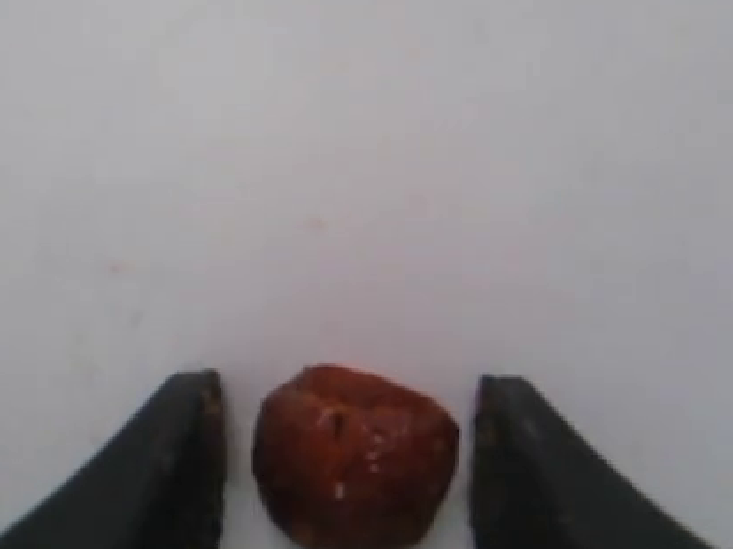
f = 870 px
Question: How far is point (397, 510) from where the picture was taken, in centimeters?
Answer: Approx. 10.6 cm

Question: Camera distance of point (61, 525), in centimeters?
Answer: Approx. 8.0 cm

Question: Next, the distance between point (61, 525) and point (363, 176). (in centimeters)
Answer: Approx. 5.3 cm

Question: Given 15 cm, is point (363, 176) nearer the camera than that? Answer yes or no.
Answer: Yes

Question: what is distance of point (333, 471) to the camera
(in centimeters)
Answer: Approx. 10.4 cm

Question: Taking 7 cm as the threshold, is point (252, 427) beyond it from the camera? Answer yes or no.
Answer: Yes

